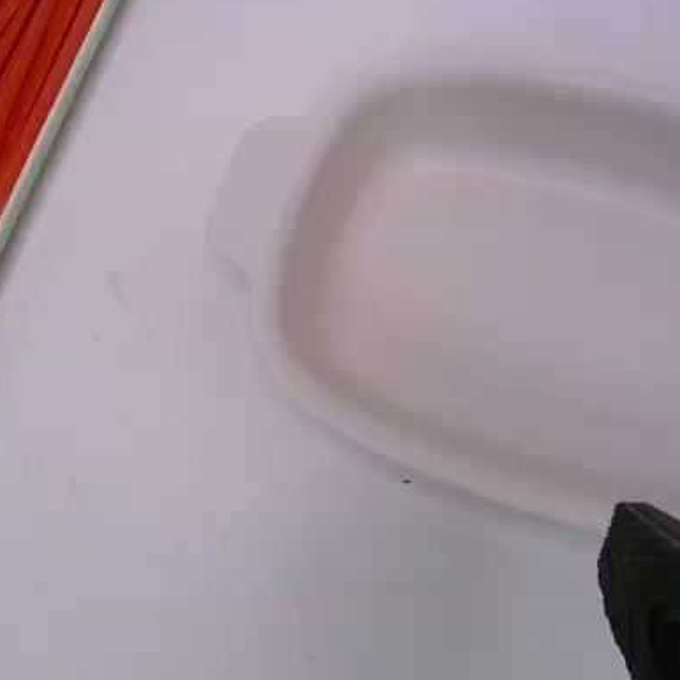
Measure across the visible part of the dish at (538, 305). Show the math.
True size ~ 14.4 cm
Edges: (488, 498), (579, 88)
Size in the image = sqrt((579 - 488)**2 + (498 - 88)**2) = 420 px
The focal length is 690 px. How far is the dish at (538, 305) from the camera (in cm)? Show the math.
Distance = focal length * true size / size in the image = 690 * 14.4 / 420 = 23.7 cm
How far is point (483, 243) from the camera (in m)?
0.266
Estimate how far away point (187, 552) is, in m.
0.256
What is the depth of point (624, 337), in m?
0.247
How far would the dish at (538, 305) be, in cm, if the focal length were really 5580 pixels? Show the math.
Distance = focal length * true size / size in the image = 5580 * 14.4 / 420 = 191.3 cm
